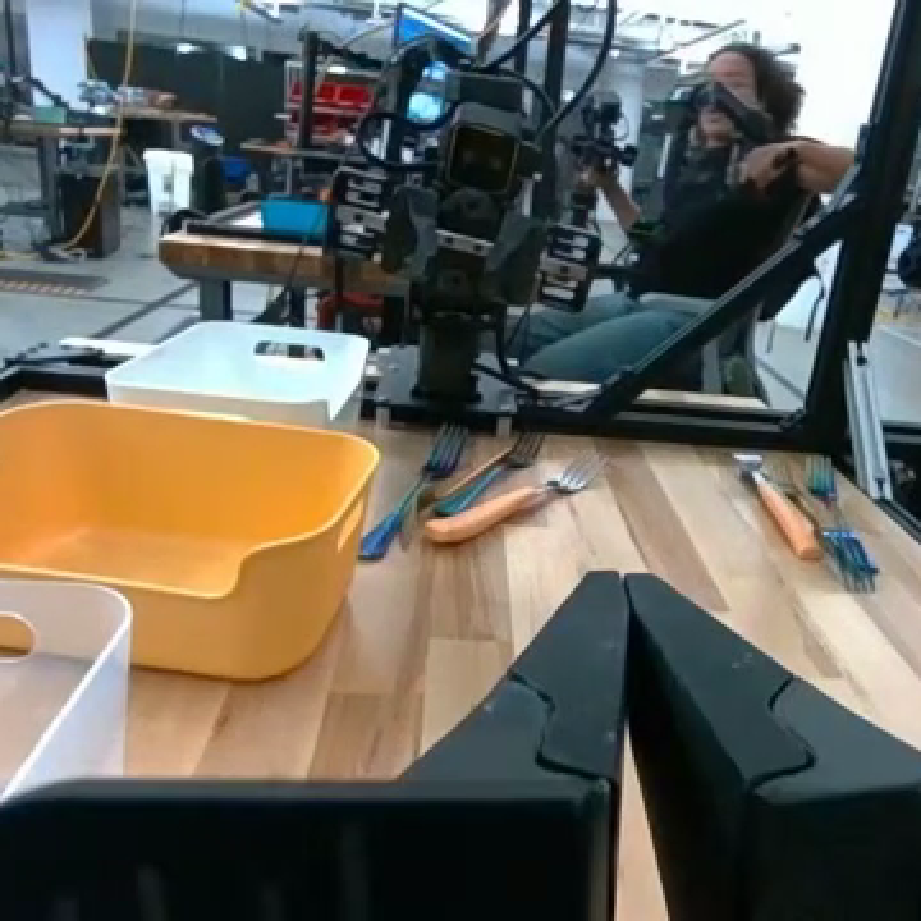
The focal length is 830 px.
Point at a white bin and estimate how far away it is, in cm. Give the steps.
Pixel: (226, 369)
Opposite edges: (131, 358), (360, 383)
Apparent size = √((360 − 131)² + (383 − 358)²) = 230 px
Actual size ≈ 15.6 cm
Depth = focal length × actual size ÷ apparent size = 830 × 15.6 ÷ 230 = 56.3 cm
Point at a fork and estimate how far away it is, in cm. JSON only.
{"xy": [454, 528], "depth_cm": 54.1}
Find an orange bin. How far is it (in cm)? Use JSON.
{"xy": [175, 507], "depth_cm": 48.5}
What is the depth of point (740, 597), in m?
0.519
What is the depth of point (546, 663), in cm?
7.7
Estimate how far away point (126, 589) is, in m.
0.356
